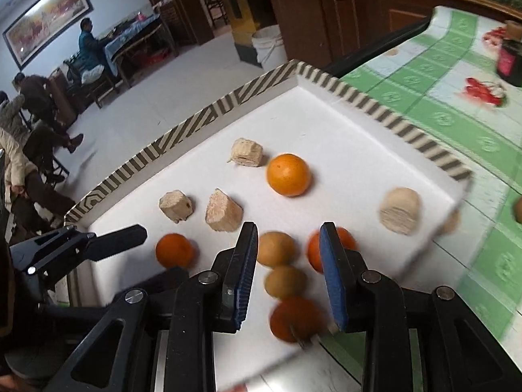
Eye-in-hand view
[request] Would a 3 in gap between the fingers be wide enough for the orange at pixel <287, 173>?
[reply] yes
[request] would the round brown fruit at pixel <296, 313> travel farther from the camera or closer to it on its way to the orange at pixel <287, 173>?
[reply] farther
[request] Assuming the orange at pixel <287, 173> stays put, should the round brown fruit at pixel <296, 313> be carried down or up in the picture to reach it?
[reply] up
